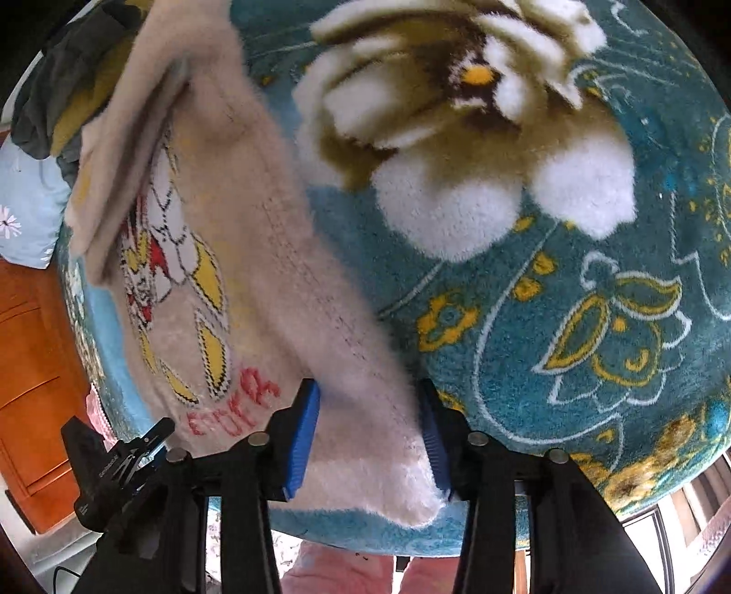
Distance (the surface at (502,495), the blanket @ (548,320))	0.053 m
viewer distance to the surface at (357,220)	0.090 m
